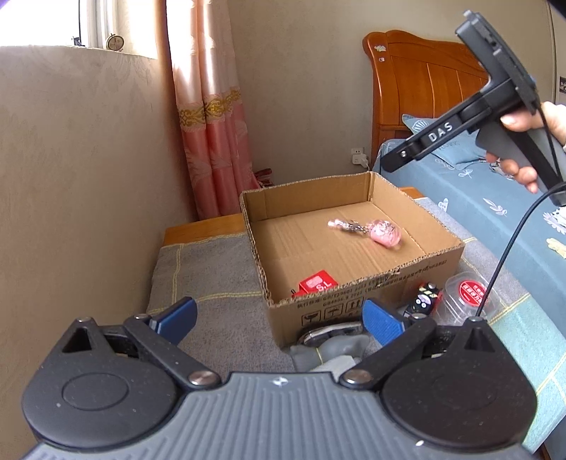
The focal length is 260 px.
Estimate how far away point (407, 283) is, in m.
0.266
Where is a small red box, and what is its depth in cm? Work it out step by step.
Position in the image: (321, 280)
Edge pixels: (299, 288), (331, 277)
Size in pixels = sqrt((331 - 299)^2 + (288 - 277)^2) = 34 px
Real size: about 3.9 cm
Distance from the camera = focal length * real size / size in pixels = 260 * 3.9 / 34 = 29.8 cm
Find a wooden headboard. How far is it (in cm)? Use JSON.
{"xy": [421, 77], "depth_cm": 109.4}
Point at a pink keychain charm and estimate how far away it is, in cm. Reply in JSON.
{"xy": [384, 232], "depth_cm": 35.7}
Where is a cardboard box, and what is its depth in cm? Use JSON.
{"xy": [292, 238], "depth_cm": 41.0}
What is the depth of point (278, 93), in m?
1.209
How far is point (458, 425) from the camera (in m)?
0.035
